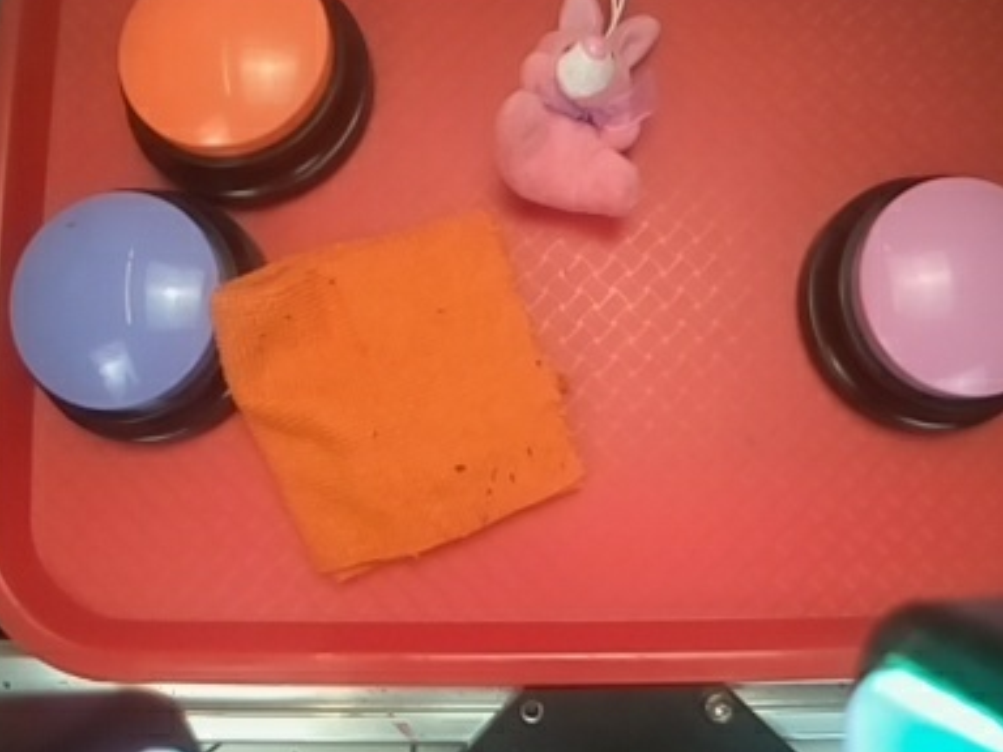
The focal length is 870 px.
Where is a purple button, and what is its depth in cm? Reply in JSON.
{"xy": [113, 298], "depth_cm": 26.0}
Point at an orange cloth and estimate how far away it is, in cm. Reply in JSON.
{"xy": [400, 387], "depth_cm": 27.0}
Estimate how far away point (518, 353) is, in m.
0.273
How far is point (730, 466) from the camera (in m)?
0.293
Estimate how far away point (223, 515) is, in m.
0.290
